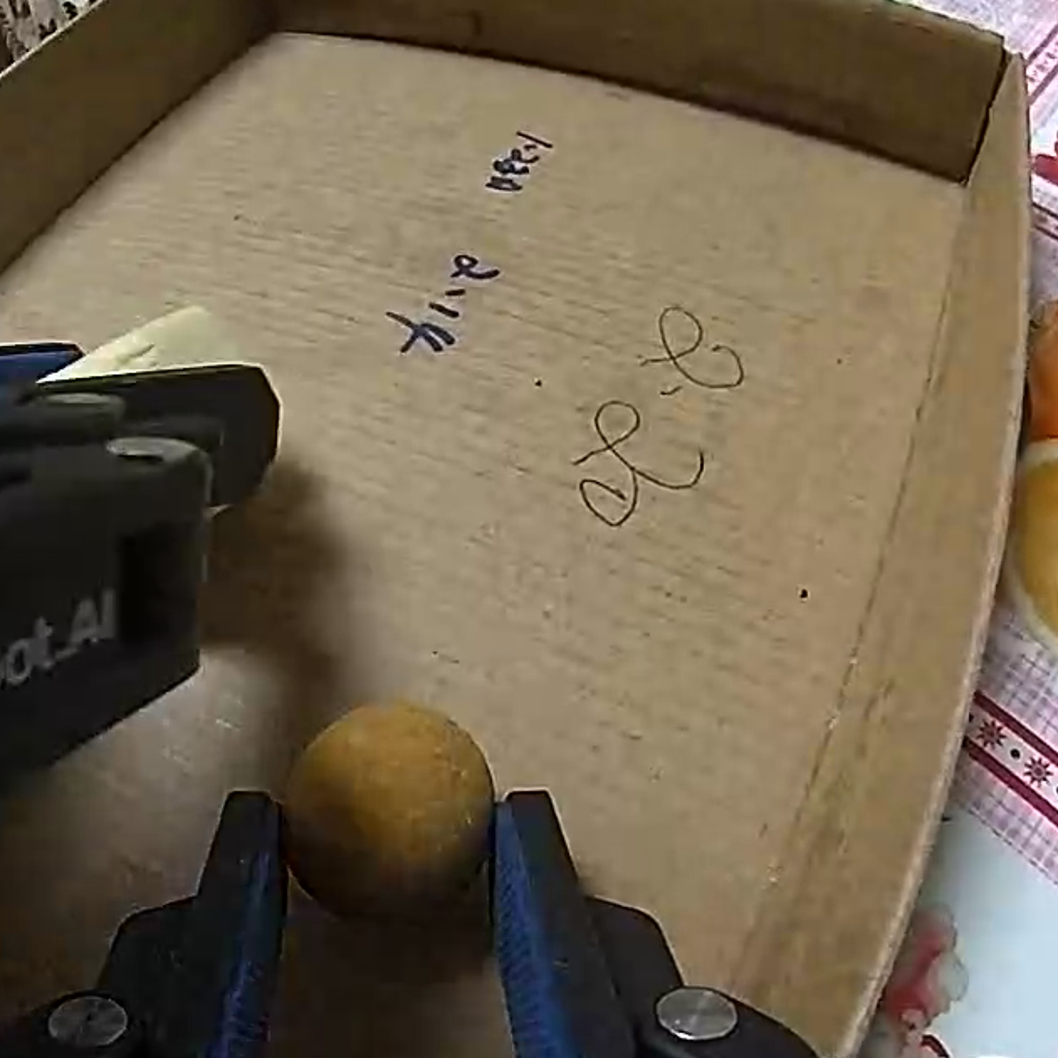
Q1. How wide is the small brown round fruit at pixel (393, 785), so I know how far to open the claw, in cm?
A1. 2.4 cm

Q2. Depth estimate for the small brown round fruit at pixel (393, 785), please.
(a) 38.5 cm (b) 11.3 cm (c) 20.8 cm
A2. (b) 11.3 cm

